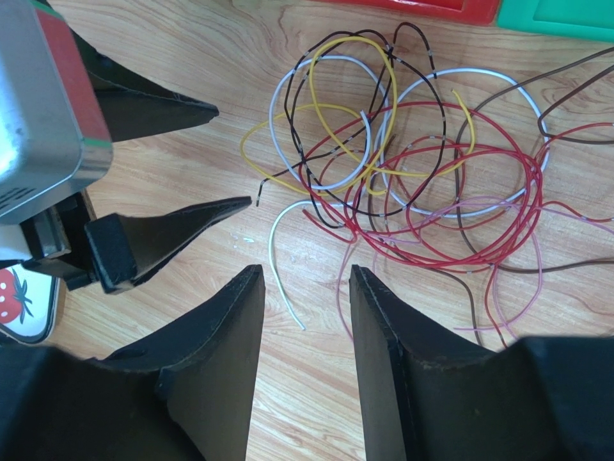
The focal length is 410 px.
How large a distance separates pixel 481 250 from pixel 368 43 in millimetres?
146

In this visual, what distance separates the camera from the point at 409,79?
252 mm

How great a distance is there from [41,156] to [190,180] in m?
0.253

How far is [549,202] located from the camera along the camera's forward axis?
0.230 meters

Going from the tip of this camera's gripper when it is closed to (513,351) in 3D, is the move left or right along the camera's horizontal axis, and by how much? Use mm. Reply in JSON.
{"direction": "right", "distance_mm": 19}

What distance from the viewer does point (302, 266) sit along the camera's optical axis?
306 mm

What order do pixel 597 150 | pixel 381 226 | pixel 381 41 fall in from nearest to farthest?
pixel 597 150
pixel 381 41
pixel 381 226

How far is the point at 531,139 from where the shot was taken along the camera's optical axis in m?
0.236

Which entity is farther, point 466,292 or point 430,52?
point 466,292

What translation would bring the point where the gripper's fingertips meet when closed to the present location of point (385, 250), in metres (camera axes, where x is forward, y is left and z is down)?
(0.131, -0.054, -0.003)

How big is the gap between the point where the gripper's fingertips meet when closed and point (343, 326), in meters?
0.167

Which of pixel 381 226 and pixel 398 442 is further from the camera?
pixel 381 226

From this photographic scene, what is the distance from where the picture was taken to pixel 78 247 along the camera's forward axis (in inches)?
6.79

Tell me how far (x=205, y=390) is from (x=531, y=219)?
23.3cm

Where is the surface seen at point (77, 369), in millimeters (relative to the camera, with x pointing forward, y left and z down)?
(38, 21, 13)

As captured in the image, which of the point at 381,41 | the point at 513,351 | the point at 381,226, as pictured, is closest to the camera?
the point at 513,351

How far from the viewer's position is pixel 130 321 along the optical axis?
15.03 inches

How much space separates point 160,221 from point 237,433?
102 mm

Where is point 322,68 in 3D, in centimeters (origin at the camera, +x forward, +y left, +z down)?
(26.9, -1.0, -10.6)

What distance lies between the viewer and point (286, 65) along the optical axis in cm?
27.7

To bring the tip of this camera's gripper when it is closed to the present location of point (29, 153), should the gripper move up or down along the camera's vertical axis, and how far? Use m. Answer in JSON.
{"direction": "up", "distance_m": 0.031}

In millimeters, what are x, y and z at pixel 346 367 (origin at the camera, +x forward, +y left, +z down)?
(311, -30, 103)

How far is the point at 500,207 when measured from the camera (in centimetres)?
24.9

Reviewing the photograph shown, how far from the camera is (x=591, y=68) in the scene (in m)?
0.218

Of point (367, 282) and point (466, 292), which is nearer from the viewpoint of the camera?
point (367, 282)

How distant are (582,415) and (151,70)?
13.64 inches

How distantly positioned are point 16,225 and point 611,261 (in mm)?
284
